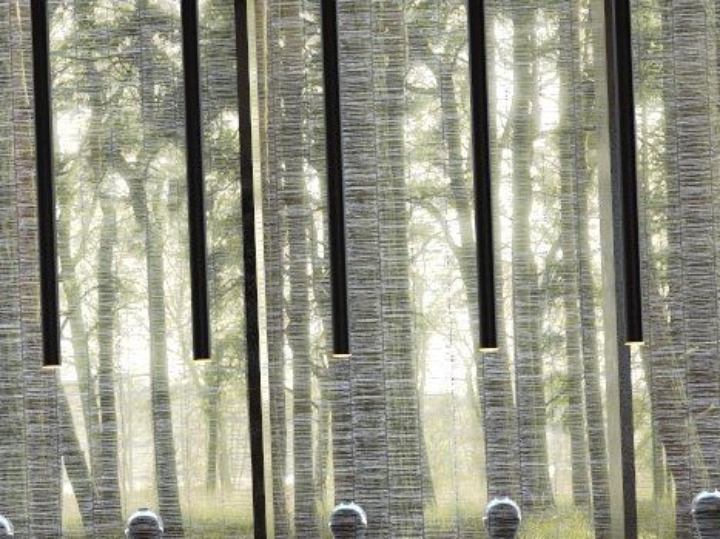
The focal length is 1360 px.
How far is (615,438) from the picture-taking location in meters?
5.61

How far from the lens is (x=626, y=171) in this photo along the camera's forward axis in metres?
4.42

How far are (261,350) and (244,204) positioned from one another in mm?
603

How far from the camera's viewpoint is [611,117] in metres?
5.64

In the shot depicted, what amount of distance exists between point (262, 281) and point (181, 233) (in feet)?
1.37

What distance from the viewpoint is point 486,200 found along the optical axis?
174 inches

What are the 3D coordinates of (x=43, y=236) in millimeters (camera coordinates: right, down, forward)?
(-1027, -106, 4441)

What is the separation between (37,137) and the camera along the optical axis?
4480 millimetres

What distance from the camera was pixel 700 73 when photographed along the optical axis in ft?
61.9

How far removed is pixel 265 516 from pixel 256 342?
713 millimetres

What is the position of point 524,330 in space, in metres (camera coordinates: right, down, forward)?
(0.67, 0.25, 5.61)

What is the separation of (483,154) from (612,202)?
4.35 ft

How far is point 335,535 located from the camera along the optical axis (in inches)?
218

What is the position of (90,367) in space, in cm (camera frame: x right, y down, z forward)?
(-112, 41, 564)

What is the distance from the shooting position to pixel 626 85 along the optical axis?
445 cm

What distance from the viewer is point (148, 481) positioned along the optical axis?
558cm
